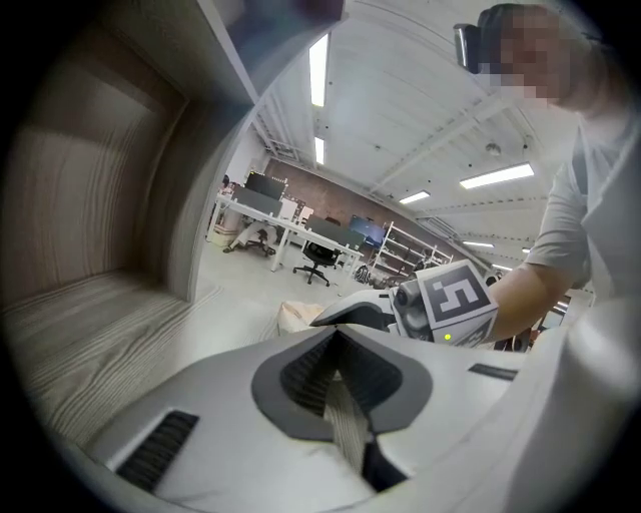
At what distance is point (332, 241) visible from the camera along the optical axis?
7.341ft

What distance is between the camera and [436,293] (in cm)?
12.2

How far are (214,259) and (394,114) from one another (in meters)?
3.300

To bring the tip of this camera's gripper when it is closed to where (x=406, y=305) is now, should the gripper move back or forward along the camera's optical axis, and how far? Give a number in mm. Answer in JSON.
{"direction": "forward", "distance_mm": 32}

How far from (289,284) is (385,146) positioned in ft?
10.142

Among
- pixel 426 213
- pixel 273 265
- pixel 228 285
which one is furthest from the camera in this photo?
pixel 426 213

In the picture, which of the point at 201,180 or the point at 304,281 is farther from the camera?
the point at 304,281

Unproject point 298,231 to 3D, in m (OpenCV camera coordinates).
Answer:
(-0.452, -0.254, 2.101)

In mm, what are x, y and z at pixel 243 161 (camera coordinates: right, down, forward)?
(-2491, -2523, 3622)

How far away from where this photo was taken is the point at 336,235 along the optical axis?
7.494ft

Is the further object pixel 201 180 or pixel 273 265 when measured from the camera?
pixel 273 265

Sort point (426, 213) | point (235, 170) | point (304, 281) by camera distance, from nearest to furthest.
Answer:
1. point (304, 281)
2. point (235, 170)
3. point (426, 213)

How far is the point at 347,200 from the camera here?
4497mm

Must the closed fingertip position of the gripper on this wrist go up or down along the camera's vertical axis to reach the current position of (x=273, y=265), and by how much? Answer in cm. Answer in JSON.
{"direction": "down", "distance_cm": 17.7}

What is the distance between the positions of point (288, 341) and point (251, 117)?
23.5 centimetres

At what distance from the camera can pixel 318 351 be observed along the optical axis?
8.1 centimetres

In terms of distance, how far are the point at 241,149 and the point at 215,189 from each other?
15.423ft

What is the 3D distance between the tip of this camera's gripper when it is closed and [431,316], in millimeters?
78

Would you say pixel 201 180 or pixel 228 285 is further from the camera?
pixel 228 285

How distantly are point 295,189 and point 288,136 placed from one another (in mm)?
1549

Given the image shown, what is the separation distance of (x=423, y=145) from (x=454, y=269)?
294.3cm

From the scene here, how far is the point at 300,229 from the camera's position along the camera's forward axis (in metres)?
2.092

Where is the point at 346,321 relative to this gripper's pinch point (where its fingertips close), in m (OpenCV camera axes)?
(0.012, 0.042, 0.079)

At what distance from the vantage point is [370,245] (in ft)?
14.803

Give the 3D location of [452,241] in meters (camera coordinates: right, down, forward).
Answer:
(4.315, -0.278, 4.553)

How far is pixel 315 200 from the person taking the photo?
4480 millimetres

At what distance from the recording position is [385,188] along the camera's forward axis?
447.5 centimetres
